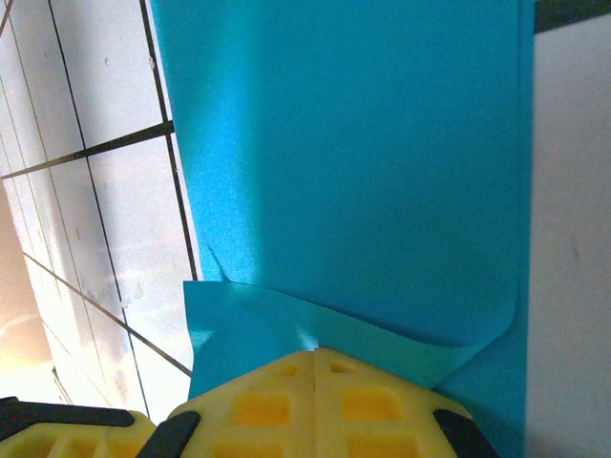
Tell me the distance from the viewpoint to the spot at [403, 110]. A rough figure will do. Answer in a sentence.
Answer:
It's roughly 6 centimeters from the lens.
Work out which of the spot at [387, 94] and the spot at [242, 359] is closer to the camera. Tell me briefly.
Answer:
Going with the spot at [387, 94].
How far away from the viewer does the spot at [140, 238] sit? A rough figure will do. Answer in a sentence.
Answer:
The depth is 17 centimeters.
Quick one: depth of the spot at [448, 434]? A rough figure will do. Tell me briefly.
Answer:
Somewhere near 6 centimeters.
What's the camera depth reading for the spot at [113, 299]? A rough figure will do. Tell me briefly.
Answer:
Roughly 23 centimeters.
